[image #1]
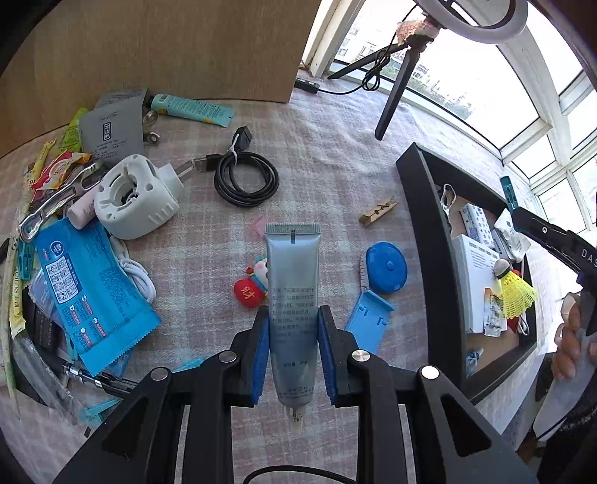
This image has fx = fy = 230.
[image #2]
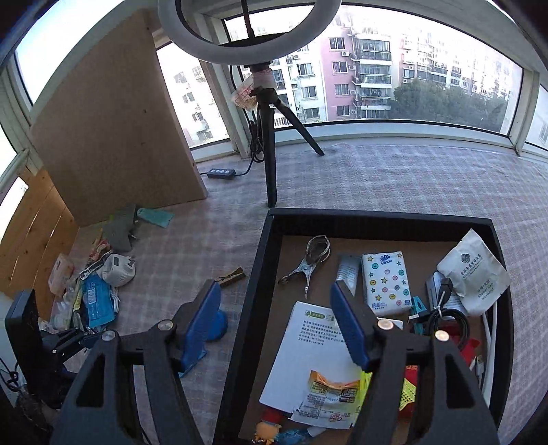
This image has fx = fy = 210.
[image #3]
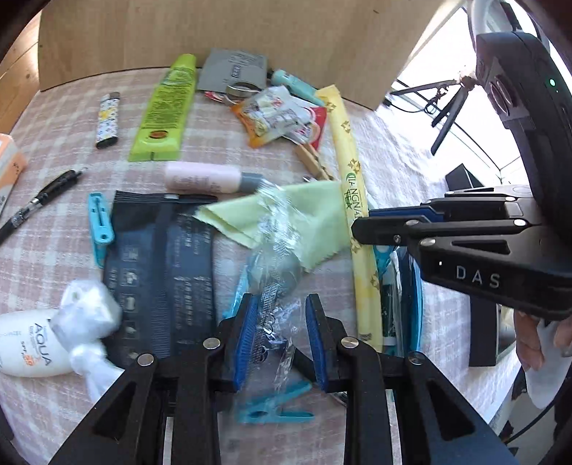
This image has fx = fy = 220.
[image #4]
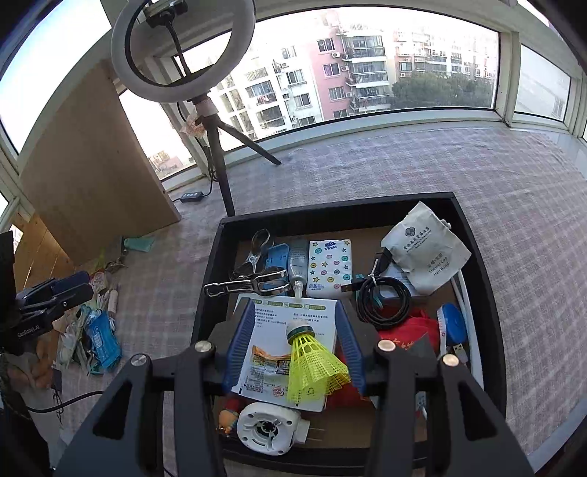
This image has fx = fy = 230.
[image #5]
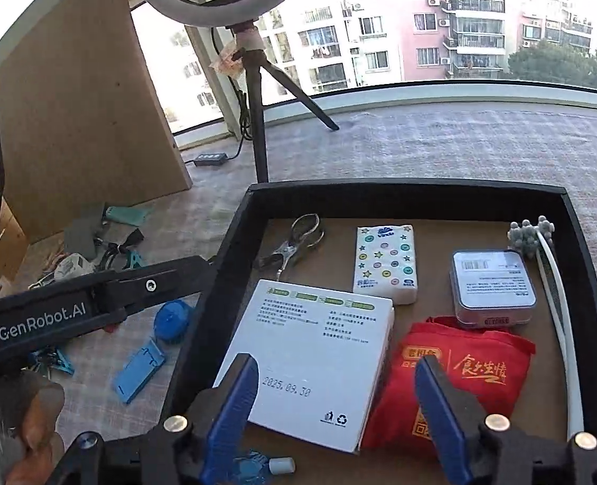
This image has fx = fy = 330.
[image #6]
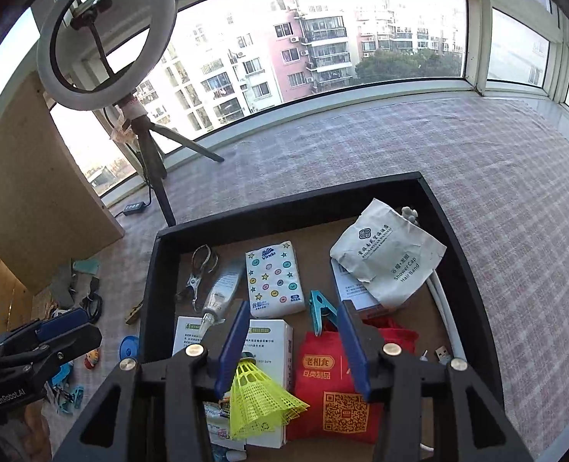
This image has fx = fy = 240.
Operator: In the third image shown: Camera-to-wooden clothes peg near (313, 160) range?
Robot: 18.9 cm.
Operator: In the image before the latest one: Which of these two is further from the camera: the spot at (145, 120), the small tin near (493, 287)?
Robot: The spot at (145, 120).
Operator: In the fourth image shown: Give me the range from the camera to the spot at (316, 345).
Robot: 18.1 cm.
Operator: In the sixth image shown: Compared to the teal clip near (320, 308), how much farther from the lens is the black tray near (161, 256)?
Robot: 7.7 cm.
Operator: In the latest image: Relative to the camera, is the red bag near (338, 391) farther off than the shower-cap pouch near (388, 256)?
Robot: Nope.
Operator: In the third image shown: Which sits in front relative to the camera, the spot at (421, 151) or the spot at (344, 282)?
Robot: The spot at (344, 282).
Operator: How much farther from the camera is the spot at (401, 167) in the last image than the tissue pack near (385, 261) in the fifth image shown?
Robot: 4.5 cm.
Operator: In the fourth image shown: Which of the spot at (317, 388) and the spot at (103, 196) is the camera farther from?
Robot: The spot at (103, 196).
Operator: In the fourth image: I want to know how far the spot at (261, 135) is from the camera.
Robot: 49.8 cm.
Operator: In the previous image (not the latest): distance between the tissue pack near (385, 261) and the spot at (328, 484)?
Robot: 19.1 cm.
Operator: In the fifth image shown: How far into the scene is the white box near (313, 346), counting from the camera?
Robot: 23.5 cm.
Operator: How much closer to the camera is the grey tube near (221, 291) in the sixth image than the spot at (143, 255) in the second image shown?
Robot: 12.3 cm.
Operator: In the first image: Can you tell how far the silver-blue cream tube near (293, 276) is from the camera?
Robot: 11.0 cm.
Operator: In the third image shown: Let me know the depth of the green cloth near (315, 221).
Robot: 16.0 cm.
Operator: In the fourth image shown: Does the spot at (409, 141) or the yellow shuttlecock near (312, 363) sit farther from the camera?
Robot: The spot at (409, 141).
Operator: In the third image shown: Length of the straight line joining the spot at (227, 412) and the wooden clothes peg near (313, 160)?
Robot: 20.7 cm.
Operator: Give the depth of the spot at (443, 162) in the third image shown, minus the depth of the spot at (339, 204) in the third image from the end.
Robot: 5.6 cm.
